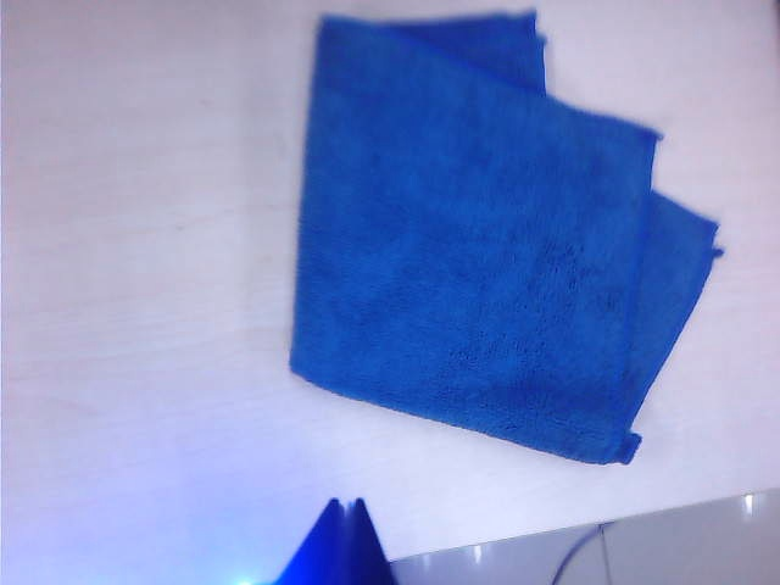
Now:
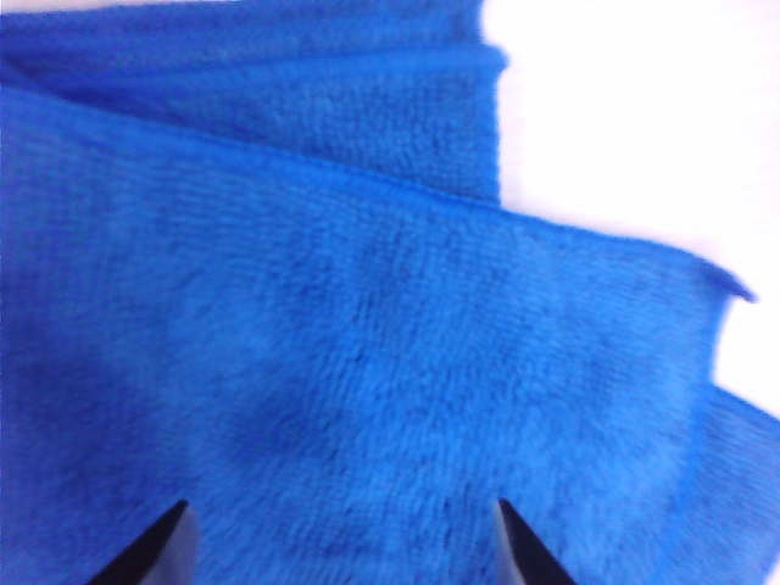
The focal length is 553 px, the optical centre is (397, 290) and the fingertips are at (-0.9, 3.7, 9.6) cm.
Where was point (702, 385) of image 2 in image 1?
[645, 184]
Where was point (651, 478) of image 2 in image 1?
[624, 222]
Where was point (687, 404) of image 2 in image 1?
[638, 190]
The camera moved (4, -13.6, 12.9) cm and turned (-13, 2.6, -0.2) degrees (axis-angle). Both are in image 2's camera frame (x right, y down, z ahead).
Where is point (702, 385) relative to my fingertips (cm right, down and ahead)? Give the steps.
In image 1: (645, 184)
Lens distortion: small
With the camera's turn undone = (645, 184) rotated by (13, -2.6, 0.2) degrees = (633, 50)
Shift in y = 50 - 385 = -335 px
Pixels from centre = 50 - 290 = -240 px
Depth = (focal length * move down - pixels from centre * move ahead) / shift = (553 * (-13.6) - (-240) * 12.9) / (-335) = (-7520.8 - (-3096)) / (-335) = -4424.8 / (-335) = 13.2 cm
Right of the camera = (x - centre x) * depth / focal length = (702 - 397) * 13.2 / 553 = 7.3 cm
Down from the camera = (y - centre y) * depth / focal length = (385 - 290) * 13.2 / 553 = 2.3 cm
Offset = (right, down, depth) - fingertips = (7.3, 2.3, 13.2) - (-0.9, 3.7, 9.6) = (8.2, -1.4, 3.6) cm
If I closed now, would that point be between the fingertips? no
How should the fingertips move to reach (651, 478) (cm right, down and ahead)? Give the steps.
In image 1: (624, 222)
Lens distortion: small
With the camera's turn undone = (624, 222) rotated by (13, -2.6, 0.2) degrees = (607, 92)
Shift in y = 92 - 478 = -386 px
Pixels from centre = 92 - 290 = -198 px
Depth = (focal length * move down - pixels from centre * move ahead) / shift = (553 * (-13.6) - (-198) * 12.9) / (-386) = (-7520.8 - (-2554.2)) / (-386) = -4966.6 / (-386) = 12.9 cm
Right of the camera = (x - centre x) * depth / focal length = (651 - 397) * 12.9 / 553 = 5.9 cm
Down from the camera = (y - centre y) * depth / focal length = (478 - 290) * 12.9 / 553 = 4.4 cm
Offset = (right, down, depth) - fingertips = (5.9, 4.4, 12.9) - (-0.9, 3.7, 9.6) = (6.8, 0.7, 3.3) cm
If I closed now, would that point be between the fingertips? no
